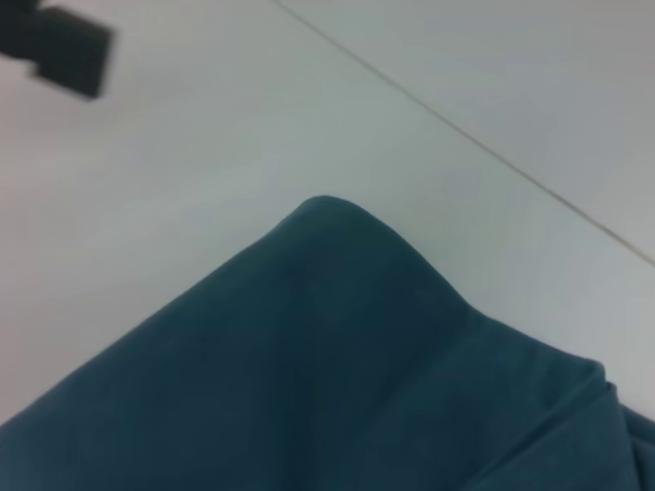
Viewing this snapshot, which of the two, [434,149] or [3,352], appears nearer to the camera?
[3,352]

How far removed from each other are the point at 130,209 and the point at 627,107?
29.5 centimetres

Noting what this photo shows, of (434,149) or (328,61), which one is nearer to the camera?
(434,149)

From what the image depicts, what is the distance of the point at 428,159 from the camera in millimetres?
416

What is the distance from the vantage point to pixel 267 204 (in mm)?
385

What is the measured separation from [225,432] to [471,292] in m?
0.130

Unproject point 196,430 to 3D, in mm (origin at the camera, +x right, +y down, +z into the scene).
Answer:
(-49, 69, 292)

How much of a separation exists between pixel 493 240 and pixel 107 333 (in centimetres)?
18.4

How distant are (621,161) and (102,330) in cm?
28.6

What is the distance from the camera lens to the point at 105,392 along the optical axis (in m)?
0.302

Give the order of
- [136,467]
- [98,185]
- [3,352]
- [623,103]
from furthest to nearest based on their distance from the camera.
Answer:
[623,103], [98,185], [3,352], [136,467]

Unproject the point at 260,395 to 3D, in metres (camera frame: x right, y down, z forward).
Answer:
(-0.026, 0.059, 0.303)

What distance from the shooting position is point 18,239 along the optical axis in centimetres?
35.9

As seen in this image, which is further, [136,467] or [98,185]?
[98,185]

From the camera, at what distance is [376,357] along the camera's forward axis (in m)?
0.318

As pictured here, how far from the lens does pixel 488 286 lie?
0.355 m

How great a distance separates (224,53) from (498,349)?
0.259 meters

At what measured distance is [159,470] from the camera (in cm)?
28.2

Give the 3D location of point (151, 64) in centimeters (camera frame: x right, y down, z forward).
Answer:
(-10.4, -10.8, 46.2)

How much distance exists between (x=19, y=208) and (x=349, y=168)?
0.163 m

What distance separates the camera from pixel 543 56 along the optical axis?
0.491 m

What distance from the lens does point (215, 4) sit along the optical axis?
51.3 centimetres

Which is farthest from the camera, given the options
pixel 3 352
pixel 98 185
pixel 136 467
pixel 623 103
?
pixel 623 103
